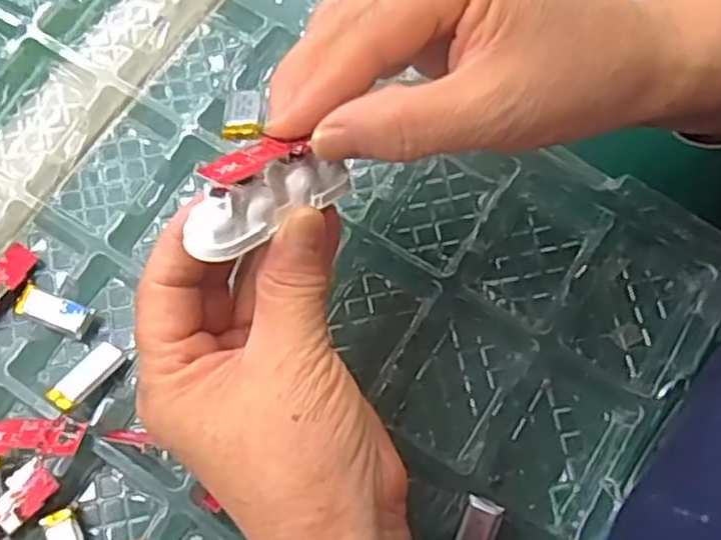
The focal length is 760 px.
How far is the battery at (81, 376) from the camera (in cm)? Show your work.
Edge pixels: (55, 406), (118, 348)
Actual size ≈ 3.5 cm
Apparent size = √((118 − 55)² + (406 − 348)²) = 86 px
Depth = focal length × actual size ÷ apparent size = 760 × 3.5 ÷ 86 = 30.9 cm
